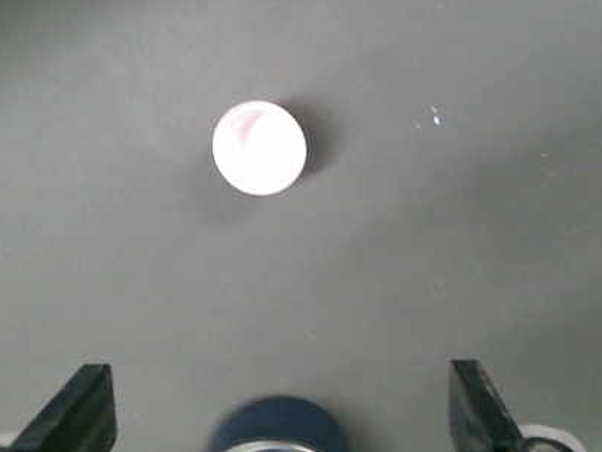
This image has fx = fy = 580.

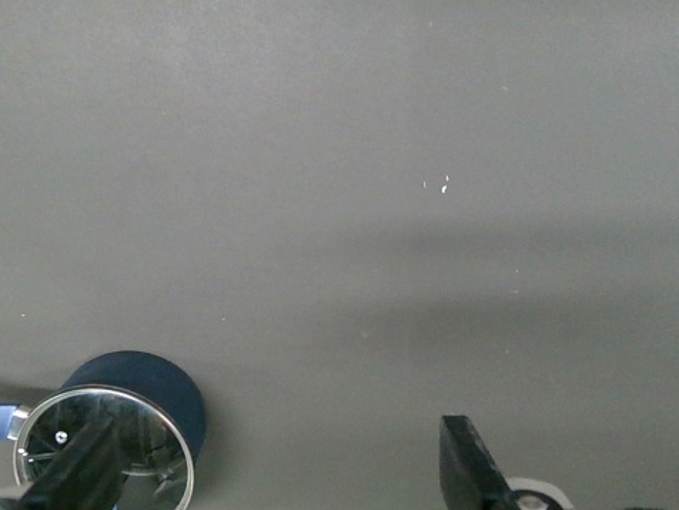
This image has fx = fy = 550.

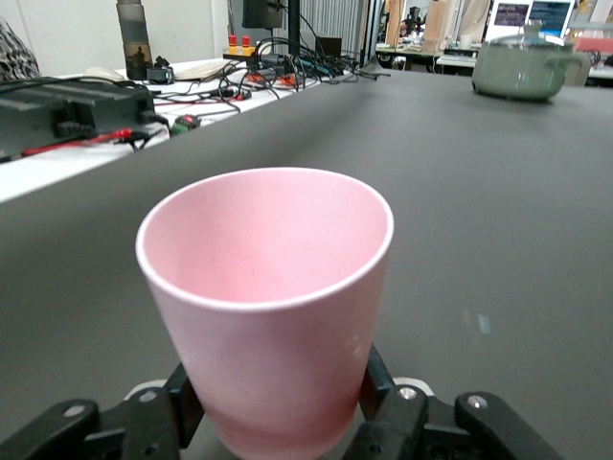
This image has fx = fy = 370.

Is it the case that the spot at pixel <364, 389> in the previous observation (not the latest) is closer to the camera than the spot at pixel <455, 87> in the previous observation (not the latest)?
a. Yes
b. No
b. No
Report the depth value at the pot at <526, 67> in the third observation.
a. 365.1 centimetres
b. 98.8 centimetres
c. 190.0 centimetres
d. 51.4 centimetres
b. 98.8 centimetres
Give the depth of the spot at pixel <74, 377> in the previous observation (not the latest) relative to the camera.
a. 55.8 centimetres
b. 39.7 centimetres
a. 55.8 centimetres
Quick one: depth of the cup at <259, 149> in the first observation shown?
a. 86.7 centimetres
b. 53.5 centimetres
b. 53.5 centimetres
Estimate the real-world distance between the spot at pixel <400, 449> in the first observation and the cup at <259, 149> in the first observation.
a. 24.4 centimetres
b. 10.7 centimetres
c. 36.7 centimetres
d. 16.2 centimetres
c. 36.7 centimetres
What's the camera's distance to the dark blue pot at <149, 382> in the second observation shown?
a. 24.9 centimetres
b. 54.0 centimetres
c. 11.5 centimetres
b. 54.0 centimetres
